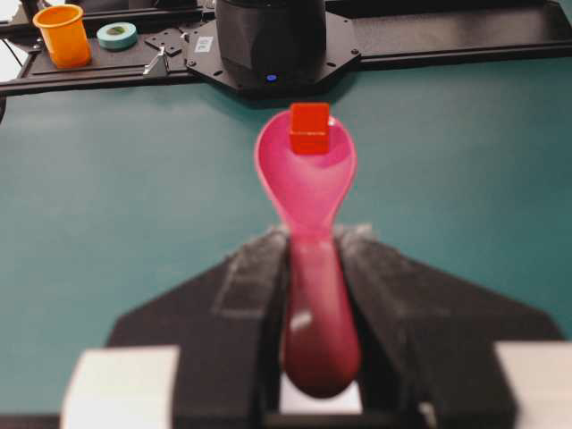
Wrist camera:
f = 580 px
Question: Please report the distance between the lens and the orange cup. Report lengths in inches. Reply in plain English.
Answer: Estimated at 27.9 inches.

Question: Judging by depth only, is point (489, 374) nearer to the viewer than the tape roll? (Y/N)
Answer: Y

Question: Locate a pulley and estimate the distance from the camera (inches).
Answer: I can't spot any pulley.

